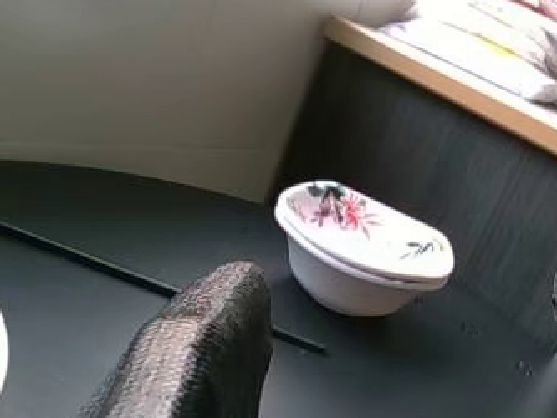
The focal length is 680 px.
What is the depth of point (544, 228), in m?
0.619
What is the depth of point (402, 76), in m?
0.698
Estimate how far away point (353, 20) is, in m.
0.778
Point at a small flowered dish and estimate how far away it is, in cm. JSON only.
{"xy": [348, 224], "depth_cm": 56.3}
